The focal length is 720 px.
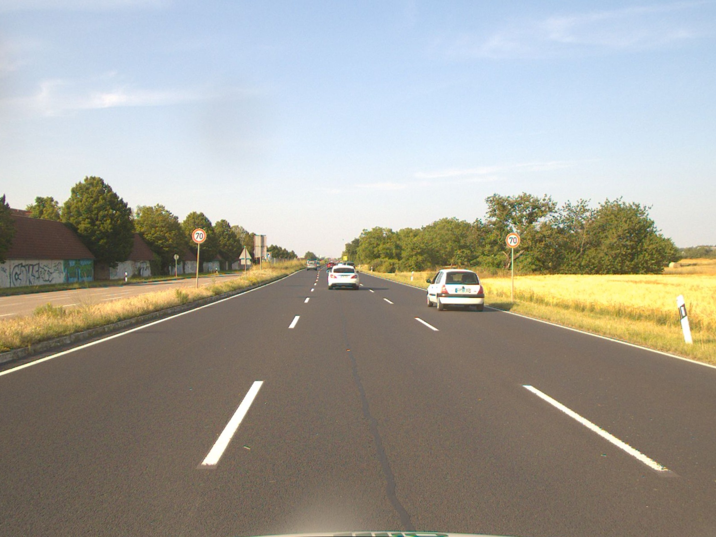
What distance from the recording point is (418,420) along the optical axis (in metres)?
7.14

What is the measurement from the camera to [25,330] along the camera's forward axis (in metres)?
12.6

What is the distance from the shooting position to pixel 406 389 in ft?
29.6

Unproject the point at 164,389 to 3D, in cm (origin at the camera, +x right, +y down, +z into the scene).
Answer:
(-238, 142, 887)

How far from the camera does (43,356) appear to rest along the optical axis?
1180 cm

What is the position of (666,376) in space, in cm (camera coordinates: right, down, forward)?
(434, 145, 1021)

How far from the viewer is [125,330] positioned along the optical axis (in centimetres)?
1626

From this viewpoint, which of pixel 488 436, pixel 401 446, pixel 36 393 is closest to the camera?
pixel 401 446

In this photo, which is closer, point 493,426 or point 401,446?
point 401,446

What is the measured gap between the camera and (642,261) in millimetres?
71101

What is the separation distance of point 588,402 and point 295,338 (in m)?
7.79

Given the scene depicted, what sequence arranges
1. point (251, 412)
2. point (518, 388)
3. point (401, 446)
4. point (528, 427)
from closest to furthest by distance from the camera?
1. point (401, 446)
2. point (528, 427)
3. point (251, 412)
4. point (518, 388)

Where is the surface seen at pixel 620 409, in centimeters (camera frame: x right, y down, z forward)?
(290, 149, 801)

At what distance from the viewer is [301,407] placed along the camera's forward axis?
7.84 metres

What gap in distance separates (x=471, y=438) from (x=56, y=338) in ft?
31.3

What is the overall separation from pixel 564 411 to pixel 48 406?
5.56 m

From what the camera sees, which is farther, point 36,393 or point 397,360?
point 397,360

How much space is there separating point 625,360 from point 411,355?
355cm

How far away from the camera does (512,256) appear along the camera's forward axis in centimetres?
7571

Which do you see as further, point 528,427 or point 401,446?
point 528,427

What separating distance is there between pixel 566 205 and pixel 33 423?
71.8m

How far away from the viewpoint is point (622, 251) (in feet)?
230

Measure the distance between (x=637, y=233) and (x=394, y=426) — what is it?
70.4m
